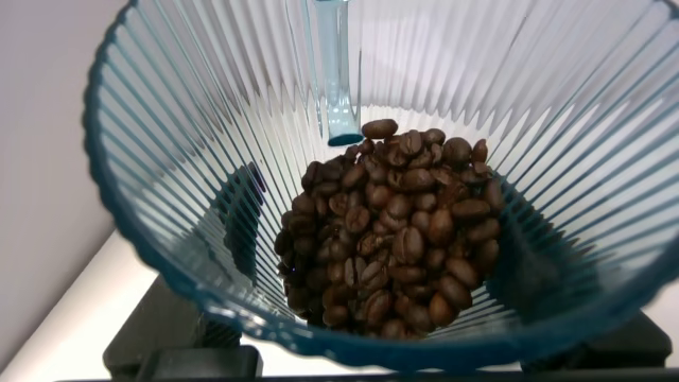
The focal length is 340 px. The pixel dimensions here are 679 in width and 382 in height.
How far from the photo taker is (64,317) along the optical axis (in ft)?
0.915

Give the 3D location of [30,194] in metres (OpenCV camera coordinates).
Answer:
(-0.238, 0.004, 0.266)

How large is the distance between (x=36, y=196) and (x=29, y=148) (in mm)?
39

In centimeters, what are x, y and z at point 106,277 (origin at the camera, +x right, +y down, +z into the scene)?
(-19.9, 7.7, 29.9)

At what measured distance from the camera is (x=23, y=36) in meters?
0.256

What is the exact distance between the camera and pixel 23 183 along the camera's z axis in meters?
0.262

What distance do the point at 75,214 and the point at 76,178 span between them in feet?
0.105

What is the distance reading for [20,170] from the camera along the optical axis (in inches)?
10.18

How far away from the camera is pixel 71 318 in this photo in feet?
0.910

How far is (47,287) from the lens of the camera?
0.282 metres

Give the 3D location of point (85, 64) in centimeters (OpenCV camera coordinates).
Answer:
(-22.1, -11.2, 30.2)

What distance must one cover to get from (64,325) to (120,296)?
4.5 cm

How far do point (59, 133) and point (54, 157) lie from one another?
0.069 feet

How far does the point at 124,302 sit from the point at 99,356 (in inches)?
1.62

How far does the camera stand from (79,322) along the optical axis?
0.900ft

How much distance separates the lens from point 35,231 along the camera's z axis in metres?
0.271

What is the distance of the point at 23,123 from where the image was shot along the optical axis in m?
0.259
